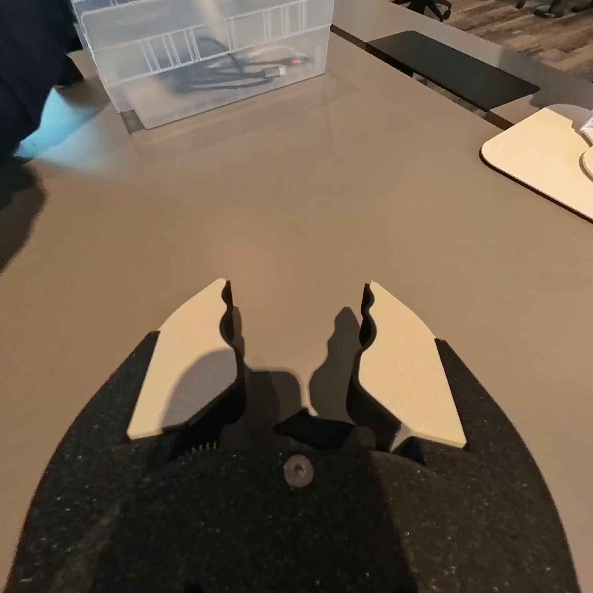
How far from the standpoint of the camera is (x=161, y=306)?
191mm

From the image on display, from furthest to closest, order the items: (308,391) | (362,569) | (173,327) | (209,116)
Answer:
(209,116)
(308,391)
(173,327)
(362,569)

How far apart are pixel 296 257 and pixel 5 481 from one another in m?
0.225

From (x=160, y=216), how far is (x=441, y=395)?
262 millimetres

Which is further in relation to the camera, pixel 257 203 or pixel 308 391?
pixel 257 203

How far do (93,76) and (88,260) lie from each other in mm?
395

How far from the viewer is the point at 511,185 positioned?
23.8cm

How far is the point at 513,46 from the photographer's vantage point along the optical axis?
7.037ft

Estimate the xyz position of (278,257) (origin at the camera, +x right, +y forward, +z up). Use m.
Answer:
(-0.015, 0.210, 0.033)

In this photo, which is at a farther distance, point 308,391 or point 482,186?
point 482,186

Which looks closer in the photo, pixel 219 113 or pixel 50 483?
pixel 50 483

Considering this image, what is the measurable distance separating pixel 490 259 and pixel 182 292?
0.247m

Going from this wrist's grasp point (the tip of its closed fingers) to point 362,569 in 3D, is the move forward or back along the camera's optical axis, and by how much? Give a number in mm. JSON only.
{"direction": "back", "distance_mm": 106}

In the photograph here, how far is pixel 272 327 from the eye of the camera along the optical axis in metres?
0.179

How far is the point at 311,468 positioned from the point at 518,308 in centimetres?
20.3

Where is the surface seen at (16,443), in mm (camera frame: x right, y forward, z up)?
(-169, 150, -89)

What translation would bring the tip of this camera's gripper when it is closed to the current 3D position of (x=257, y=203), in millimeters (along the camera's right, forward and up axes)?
(-39, 97, 82)

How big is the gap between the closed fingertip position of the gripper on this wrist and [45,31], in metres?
0.388

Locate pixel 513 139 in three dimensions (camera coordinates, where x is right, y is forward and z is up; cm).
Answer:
(23.2, 26.6, 16.8)

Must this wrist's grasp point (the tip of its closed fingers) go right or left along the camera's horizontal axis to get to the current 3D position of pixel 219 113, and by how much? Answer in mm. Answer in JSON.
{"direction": "left", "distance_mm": 102}

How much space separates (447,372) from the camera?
0.255 ft

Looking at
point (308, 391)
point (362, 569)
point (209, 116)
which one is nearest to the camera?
point (362, 569)

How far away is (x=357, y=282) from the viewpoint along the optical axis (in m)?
0.194

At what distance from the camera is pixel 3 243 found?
0.231 m

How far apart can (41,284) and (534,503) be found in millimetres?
306

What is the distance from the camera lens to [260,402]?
15.5 cm

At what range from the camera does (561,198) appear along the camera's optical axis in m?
0.222
